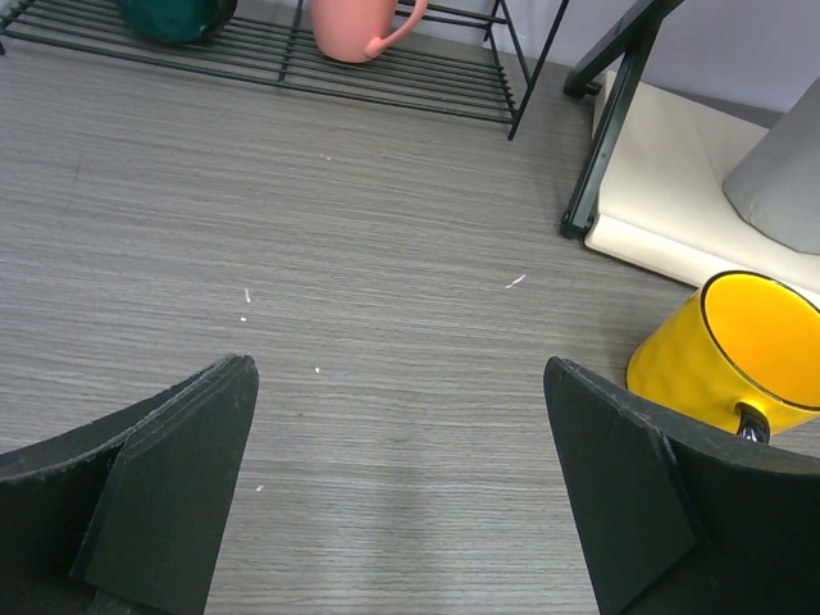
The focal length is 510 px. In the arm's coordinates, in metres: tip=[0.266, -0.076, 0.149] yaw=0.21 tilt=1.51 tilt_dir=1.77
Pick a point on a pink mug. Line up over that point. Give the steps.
Pink mug: pixel (351, 28)
Going straight down, the gripper lands at: (349, 499)
Gap right in the picture ≈ -0.028 m
Gap up in the picture ≈ 0.375 m
Picture right, in the arm's axes = (cos(yaw), sin(yaw)) = (cos(0.21), sin(0.21)) = (0.978, 0.208)
Picture up, in the arm's axes = (-sin(yaw), cos(yaw)) = (-0.208, 0.978)
Move = gap right × picture right + gap up × picture up = -0.028 × (0.978, 0.208) + 0.375 × (-0.208, 0.978) = (-0.105, 0.361) m
Goal = tip + move = (0.266, -0.076) + (-0.105, 0.361) = (0.161, 0.285) m
Length of the move = √((-0.105)² + 0.361²) = 0.376 m
Lined up to begin with (within 0.02 m)? 0.376 ≥ 0.02, so no
